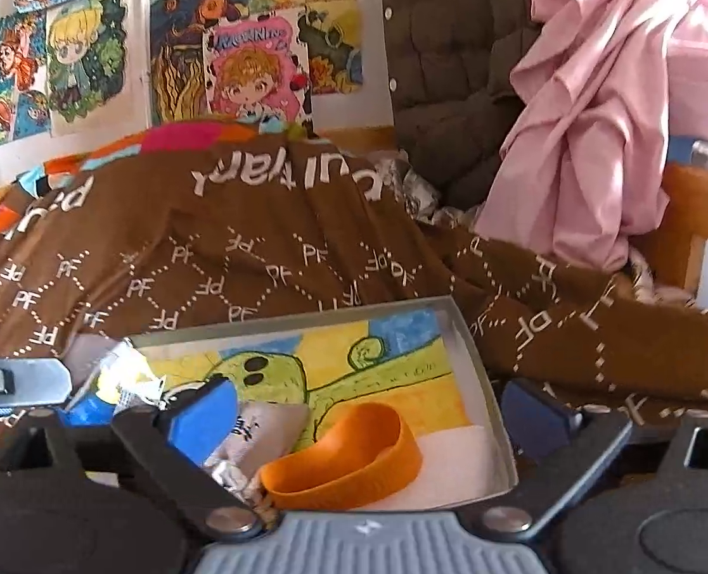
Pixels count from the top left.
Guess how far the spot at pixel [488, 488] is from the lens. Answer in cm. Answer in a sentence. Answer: In camera coordinates, the spot at pixel [488, 488] has a depth of 23.2 cm.
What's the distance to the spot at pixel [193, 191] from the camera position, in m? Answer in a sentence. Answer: The spot at pixel [193, 191] is at a depth of 0.645 m.
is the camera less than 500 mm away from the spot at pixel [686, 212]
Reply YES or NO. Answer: YES
